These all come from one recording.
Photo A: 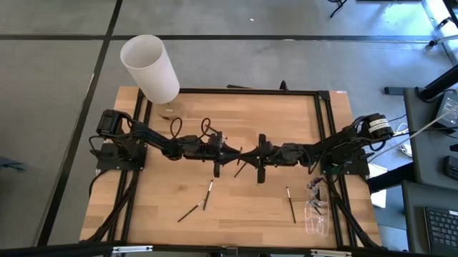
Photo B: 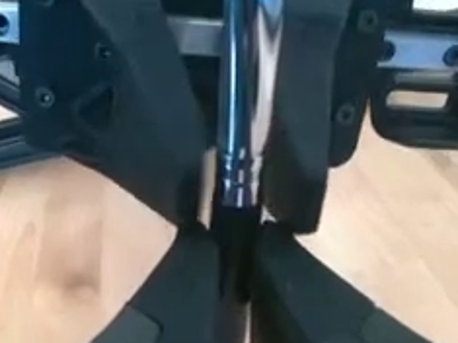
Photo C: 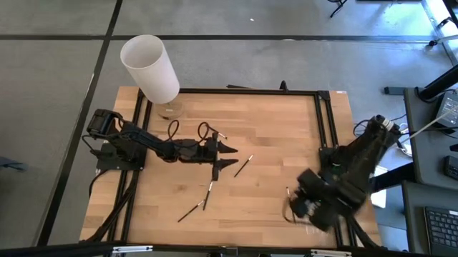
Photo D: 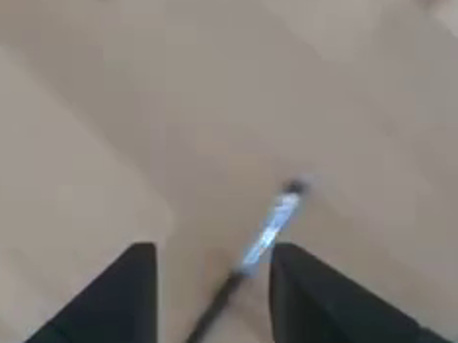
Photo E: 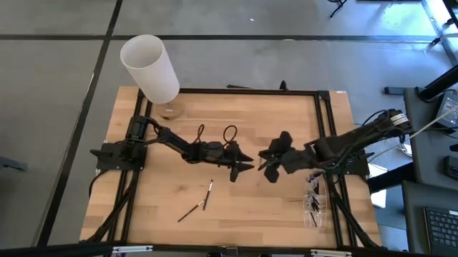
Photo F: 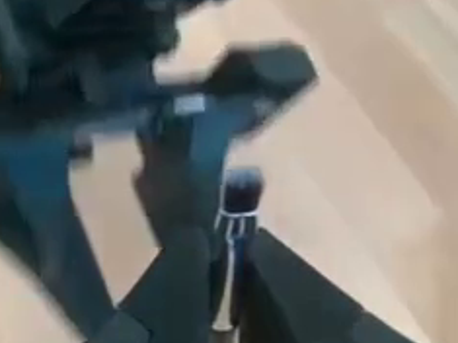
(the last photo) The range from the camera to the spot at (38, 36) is 20 cm.
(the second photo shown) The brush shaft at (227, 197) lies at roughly 10 cm from the camera.
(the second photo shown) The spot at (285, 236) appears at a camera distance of 10 cm.
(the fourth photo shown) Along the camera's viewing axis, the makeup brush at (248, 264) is 29 cm out.
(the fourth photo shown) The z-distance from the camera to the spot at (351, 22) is 29 cm.
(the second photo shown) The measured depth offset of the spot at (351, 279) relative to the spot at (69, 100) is 22 cm.
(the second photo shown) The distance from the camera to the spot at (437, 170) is 46 cm.
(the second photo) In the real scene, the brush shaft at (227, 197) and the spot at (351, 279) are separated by 29 cm, point to point.
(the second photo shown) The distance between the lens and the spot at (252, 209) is 10 cm.
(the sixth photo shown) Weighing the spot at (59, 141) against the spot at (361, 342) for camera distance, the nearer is the spot at (361, 342).
